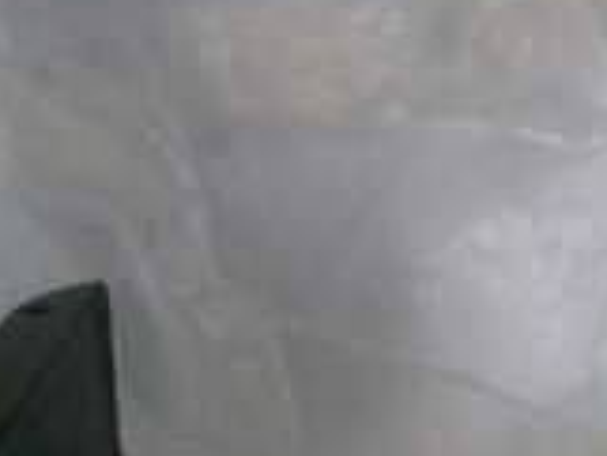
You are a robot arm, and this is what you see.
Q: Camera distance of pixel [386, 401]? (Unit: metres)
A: Close to 0.144 m.
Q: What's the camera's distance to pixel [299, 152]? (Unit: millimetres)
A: Looks like 131 mm.
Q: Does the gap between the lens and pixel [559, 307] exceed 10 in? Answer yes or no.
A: no
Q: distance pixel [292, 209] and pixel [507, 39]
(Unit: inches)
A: The distance is about 2.0 in.
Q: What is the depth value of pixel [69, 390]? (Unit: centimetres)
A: The camera is 8.0 cm from pixel [69, 390].
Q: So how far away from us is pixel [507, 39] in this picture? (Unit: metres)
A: Roughly 0.148 m from the viewpoint.
